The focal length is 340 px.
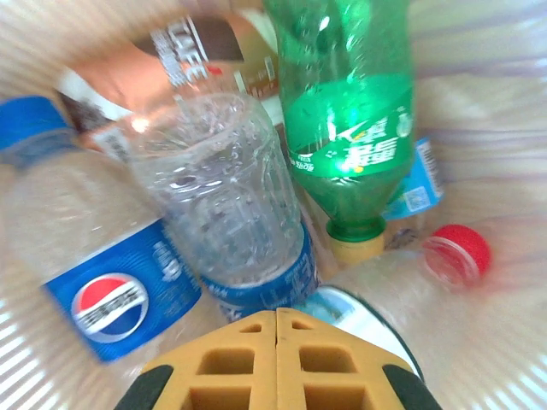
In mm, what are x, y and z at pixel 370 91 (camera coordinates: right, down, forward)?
(38, -44, 131)

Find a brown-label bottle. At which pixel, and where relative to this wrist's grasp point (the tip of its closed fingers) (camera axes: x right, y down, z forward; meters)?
[162, 60], offset (-0.052, -0.101, 0.061)

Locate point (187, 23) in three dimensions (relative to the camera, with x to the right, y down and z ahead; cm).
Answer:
(-4.1, -8.5, 15.7)

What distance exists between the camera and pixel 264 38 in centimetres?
16.5

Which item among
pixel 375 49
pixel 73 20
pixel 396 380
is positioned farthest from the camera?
pixel 73 20

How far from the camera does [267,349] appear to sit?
2.72 inches

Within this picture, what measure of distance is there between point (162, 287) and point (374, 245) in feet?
0.345

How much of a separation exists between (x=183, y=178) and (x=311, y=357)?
0.308ft

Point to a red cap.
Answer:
(459, 252)

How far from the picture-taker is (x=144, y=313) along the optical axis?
0.452 feet

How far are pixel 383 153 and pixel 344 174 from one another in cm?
1.8

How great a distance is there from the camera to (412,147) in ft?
0.486

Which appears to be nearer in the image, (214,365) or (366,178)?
(214,365)

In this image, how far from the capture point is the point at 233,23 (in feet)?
0.529

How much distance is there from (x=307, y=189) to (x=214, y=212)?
1.80 inches

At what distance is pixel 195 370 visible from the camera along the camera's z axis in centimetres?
6.3

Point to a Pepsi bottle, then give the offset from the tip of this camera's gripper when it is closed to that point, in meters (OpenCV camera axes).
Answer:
(94, 256), offset (-0.071, -0.014, 0.038)

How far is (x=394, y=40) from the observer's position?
0.133 m

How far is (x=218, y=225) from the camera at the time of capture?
150 mm

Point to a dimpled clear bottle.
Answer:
[222,196]

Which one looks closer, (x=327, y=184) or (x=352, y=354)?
(x=352, y=354)
